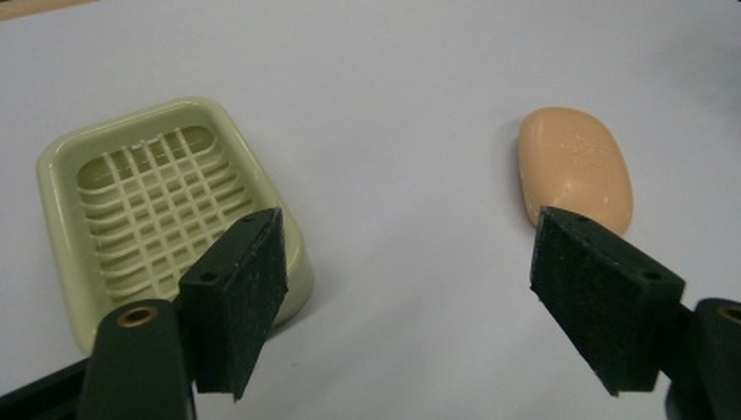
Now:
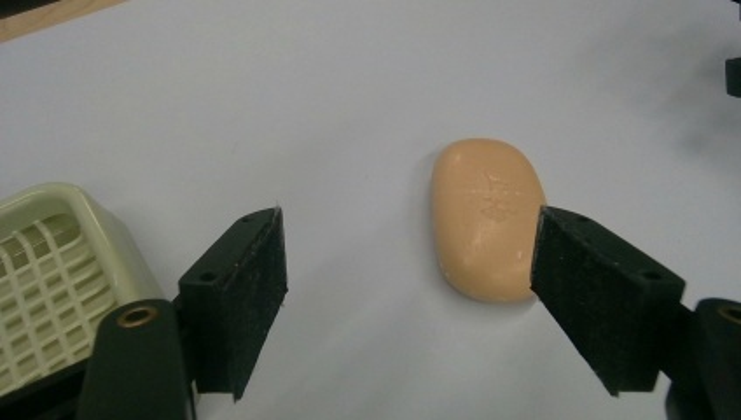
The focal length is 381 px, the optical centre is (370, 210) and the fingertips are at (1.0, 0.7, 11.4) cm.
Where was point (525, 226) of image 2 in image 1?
[609, 178]
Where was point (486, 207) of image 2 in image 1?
[575, 159]
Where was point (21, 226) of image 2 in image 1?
[165, 131]
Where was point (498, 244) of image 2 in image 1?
[587, 189]
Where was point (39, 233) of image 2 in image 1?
[177, 140]
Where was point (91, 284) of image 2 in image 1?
[225, 184]
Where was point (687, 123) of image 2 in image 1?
out of view
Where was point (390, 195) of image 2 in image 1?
[477, 150]
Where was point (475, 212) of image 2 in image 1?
[565, 162]
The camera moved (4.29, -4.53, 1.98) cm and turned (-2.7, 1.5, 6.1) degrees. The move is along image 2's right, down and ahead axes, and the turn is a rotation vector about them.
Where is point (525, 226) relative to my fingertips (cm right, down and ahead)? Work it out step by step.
Match in image 1: (609, 178)
Lens distortion: small
Without the rotation = (609, 178) rotated by (2.7, -1.5, -6.1) degrees = (591, 136)
Disparity in y = 136 - 226 = -90 px
Pixels from centre = 136 - 210 = -74 px
Depth = (focal length · move down - pixels from centre · move ahead) / disparity = (381 · (-4.53) - (-74) · 1.98) / (-90) = (-1725.93 - (-146.52)) / (-90) = -1579.41 / (-90) = 17.5 cm
Right of the camera = (x - centre x) · depth / focal length = (525 - 370) · 17.5 / 381 = 7.1 cm
Down from the camera = (y - centre y) · depth / focal length = (226 - 210) · 17.5 / 381 = 0.7 cm
From the fingertips = (right, down, depth) - fingertips = (7.1, 0.7, 17.5) - (1.0, 0.7, 11.4) = (6.1, 0.0, 6.1) cm
Between the fingers? no
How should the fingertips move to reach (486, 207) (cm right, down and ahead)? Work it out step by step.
Match in image 1: (575, 159)
Lens distortion: small
Without the rotation = (575, 159) rotated by (2.7, -1.5, -6.1) degrees = (557, 120)
Disparity in y = 120 - 207 = -87 px
Pixels from centre = 120 - 210 = -90 px
Depth = (focal length · move down - pixels from centre · move ahead) / disparity = (381 · (-4.53) - (-90) · 1.98) / (-87) = (-1725.93 - (-178.2)) / (-87) = -1547.73 / (-87) = 17.8 cm
Right of the camera = (x - centre x) · depth / focal length = (486 - 370) · 17.8 / 381 = 5.4 cm
Down from the camera = (y - centre y) · depth / focal length = (207 - 210) · 17.8 / 381 = -0.1 cm
From the fingertips = (right, down, depth) - fingertips = (5.4, -0.1, 17.8) - (1.0, 0.7, 11.4) = (4.4, -0.8, 6.4) cm
Between the fingers? no
